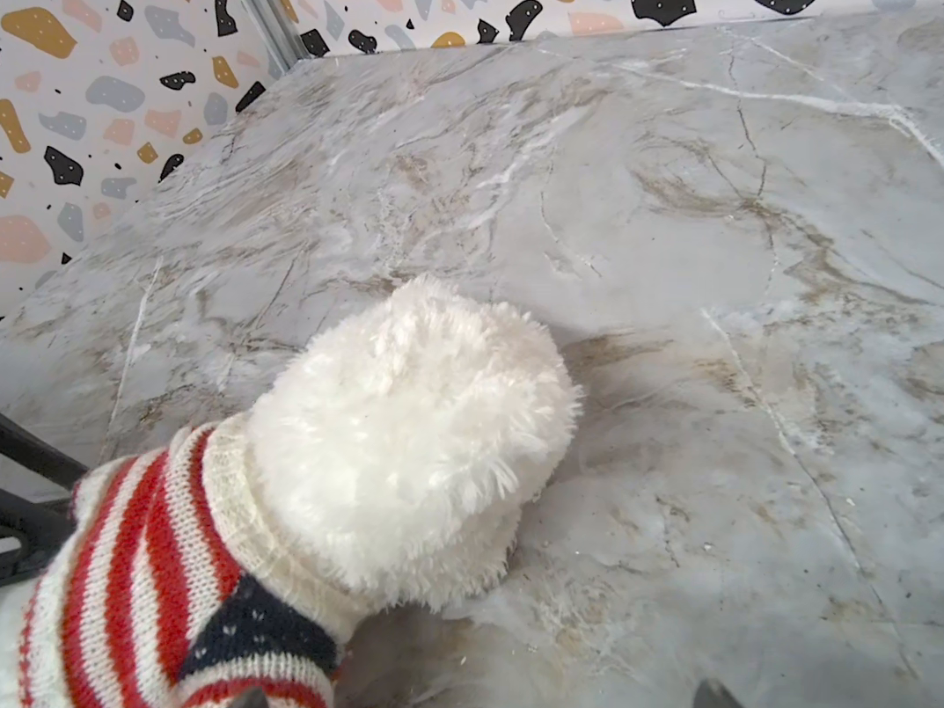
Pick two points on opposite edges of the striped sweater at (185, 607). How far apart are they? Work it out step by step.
True size ≈ 9.1 cm
Edge pixels: (19, 683), (299, 557)
Apparent size = √((299 - 19)² + (683 - 557)²) = 307 px
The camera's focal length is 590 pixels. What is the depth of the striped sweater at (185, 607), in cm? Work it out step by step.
Distance from the camera = focal length × true size / apparent size = 590 × 9.1 / 307 = 17.5 cm
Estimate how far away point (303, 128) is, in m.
0.632
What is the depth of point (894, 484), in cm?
21.7
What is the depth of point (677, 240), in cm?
33.4
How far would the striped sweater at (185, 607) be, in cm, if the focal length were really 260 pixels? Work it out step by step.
Distance from the camera = focal length × true size / apparent size = 260 × 9.1 / 307 = 7.7 cm
